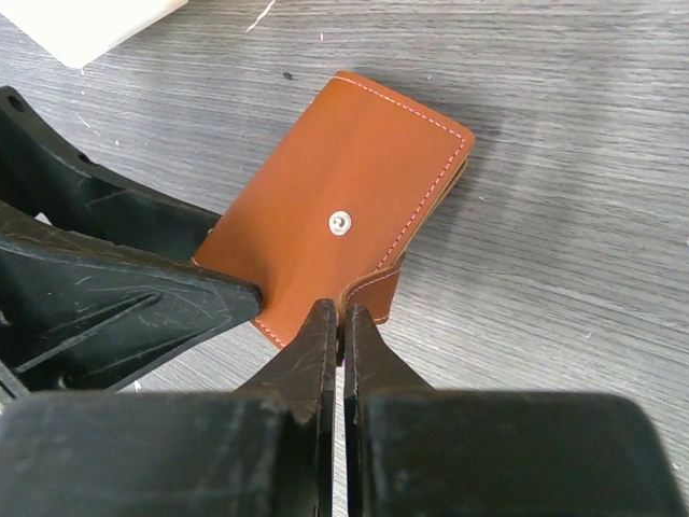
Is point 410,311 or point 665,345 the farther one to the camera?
point 410,311

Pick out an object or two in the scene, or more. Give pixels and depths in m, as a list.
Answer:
- card holder (346, 205): 0.174 m

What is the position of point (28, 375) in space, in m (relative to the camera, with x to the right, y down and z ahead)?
(-0.102, 0.038, 0.151)

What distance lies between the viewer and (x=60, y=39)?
0.277 m

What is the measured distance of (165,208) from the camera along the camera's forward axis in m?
0.201

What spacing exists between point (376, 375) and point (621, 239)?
0.121 metres

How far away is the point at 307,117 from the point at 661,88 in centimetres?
12.6

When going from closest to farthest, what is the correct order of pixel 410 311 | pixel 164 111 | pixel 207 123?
pixel 410 311 < pixel 207 123 < pixel 164 111

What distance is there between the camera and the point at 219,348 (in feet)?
1.003

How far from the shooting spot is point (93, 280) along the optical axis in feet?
0.499

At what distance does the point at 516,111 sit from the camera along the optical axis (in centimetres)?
17.4

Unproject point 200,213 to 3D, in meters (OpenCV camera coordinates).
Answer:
(-0.063, -0.020, 0.206)

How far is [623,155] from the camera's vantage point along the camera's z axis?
6.16 inches

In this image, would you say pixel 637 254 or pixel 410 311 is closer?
pixel 637 254

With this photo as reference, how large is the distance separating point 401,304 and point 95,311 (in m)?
0.126

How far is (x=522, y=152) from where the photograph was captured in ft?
0.576

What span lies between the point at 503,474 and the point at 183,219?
7.64 inches

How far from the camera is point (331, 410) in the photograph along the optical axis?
0.213 ft
